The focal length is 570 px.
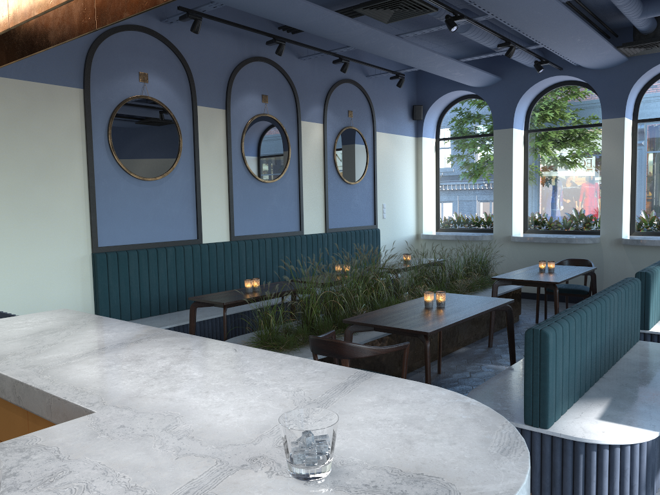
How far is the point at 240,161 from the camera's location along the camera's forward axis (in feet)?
22.5

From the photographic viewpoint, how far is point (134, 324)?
93.9 inches

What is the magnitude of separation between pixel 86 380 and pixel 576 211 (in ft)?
28.4

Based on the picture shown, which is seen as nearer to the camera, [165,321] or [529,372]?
[529,372]

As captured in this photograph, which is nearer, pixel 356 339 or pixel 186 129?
pixel 356 339

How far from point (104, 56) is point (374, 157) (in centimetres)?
457

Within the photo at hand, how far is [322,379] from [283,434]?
590 millimetres

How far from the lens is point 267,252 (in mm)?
7146

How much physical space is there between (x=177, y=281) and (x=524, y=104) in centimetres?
615

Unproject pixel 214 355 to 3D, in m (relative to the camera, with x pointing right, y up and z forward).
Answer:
(-0.38, -0.35, 1.87)

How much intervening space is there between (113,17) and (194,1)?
15.8ft

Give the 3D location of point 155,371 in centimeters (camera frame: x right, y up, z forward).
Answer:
(-52, -37, 171)

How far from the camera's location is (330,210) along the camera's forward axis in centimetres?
822

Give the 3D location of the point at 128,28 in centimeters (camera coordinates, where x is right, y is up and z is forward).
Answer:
(-198, 215, 561)

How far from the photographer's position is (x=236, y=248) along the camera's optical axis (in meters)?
6.74

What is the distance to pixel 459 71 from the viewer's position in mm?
8121

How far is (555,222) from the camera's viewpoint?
30.0 ft

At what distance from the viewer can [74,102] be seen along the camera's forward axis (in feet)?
17.2

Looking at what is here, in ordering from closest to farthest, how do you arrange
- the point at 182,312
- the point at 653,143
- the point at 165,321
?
1. the point at 165,321
2. the point at 182,312
3. the point at 653,143

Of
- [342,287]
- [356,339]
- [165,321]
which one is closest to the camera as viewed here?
[356,339]

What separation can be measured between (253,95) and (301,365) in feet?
18.8

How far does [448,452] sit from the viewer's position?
1.12 meters

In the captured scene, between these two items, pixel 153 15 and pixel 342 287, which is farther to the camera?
pixel 153 15
